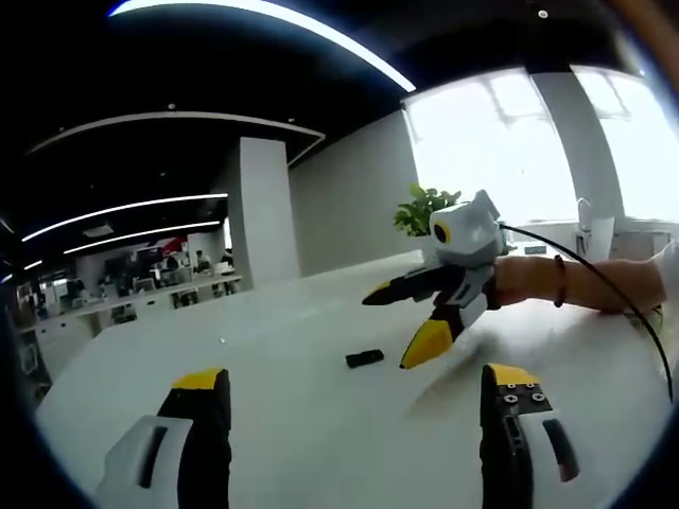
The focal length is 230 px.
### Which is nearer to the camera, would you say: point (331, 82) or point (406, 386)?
point (406, 386)

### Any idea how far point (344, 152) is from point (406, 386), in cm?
319

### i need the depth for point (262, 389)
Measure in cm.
18

